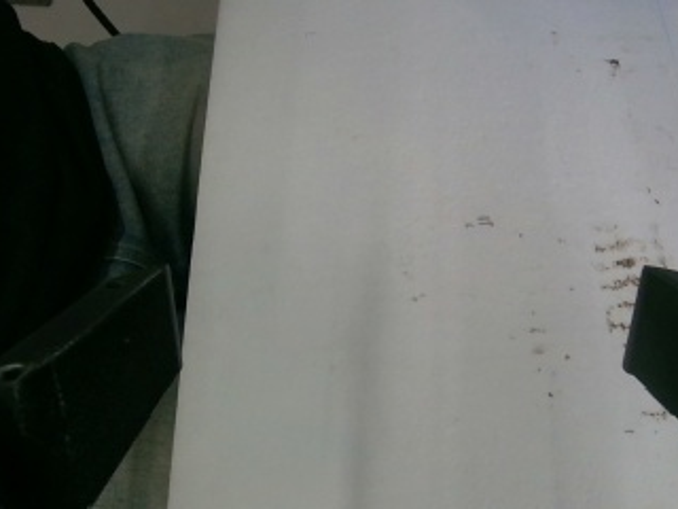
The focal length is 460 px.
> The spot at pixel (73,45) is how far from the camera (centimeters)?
Roughly 40.6 centimeters.
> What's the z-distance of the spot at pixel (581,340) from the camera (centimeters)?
About 23.4 centimeters.
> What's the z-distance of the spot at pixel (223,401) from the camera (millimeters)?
230 millimeters, roughly.
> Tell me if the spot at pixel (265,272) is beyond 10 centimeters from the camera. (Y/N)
Y.
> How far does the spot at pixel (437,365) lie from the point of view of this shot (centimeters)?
Its depth is about 23.2 centimeters.
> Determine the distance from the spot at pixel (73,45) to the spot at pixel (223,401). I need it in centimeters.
Just about 35.5 centimeters.
